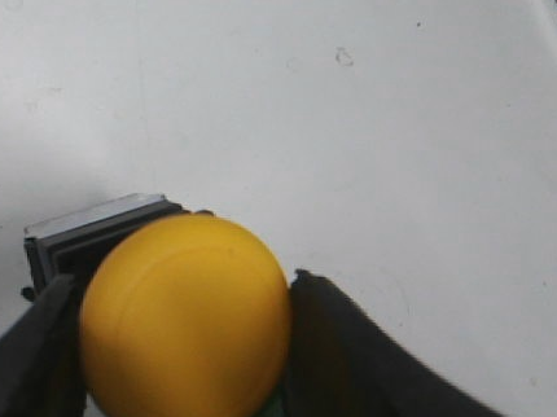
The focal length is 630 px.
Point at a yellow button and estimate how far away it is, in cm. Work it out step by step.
Pixel: (184, 319)
Edge pixels: (80, 330), (289, 330)
Span in pixels = 289 − 80 = 209 px
True span ≈ 3.7 cm
Distance = focal length × true span / span in pixels = 630 × 3.7 / 209 = 11.2 cm
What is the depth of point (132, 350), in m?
0.105
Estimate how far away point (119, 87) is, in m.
0.217
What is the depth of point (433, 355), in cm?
27.7
